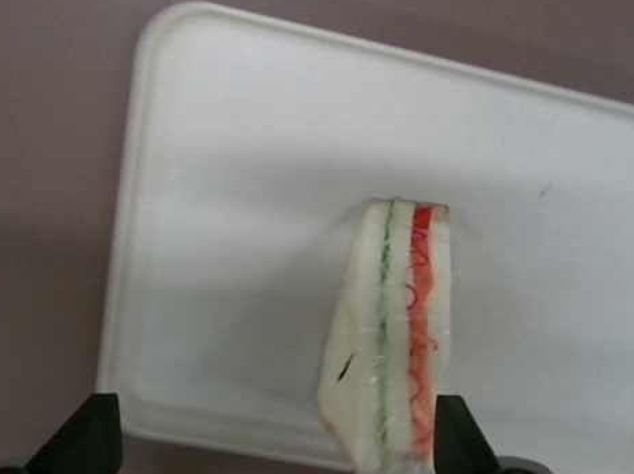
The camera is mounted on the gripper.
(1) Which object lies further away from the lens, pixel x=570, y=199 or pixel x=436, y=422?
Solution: pixel x=570, y=199
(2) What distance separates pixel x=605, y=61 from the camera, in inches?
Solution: 11.7
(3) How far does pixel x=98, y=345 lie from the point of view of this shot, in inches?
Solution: 13.4
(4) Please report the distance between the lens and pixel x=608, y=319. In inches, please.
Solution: 13.4
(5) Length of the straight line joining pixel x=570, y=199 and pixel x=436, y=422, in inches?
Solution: 8.7
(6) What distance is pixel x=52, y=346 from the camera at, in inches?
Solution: 13.4
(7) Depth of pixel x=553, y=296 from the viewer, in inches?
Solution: 13.2
